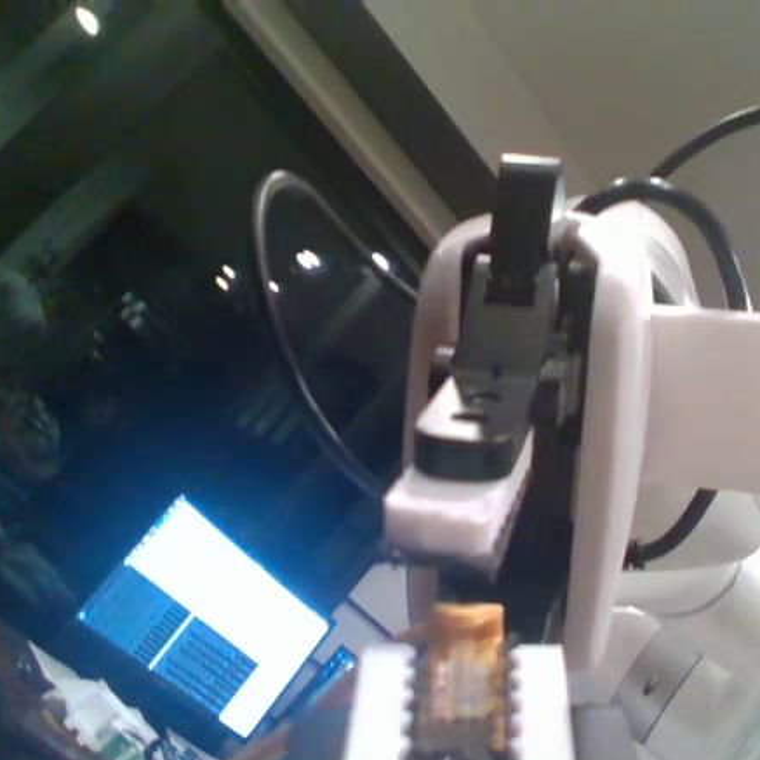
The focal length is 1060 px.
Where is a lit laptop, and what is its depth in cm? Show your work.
Location: (204, 628)
Endpoints: (128, 557), (290, 681)
Apparent size = √((290 - 128)² + (681 - 557)²) = 204 px
Physical size ≈ 39.4 cm
Distance from the camera = focal length × physical size / apparent size = 1060 × 39.4 / 204 = 204.7 cm
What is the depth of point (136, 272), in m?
2.994
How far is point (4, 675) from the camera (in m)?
1.593
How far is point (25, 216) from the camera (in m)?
2.795
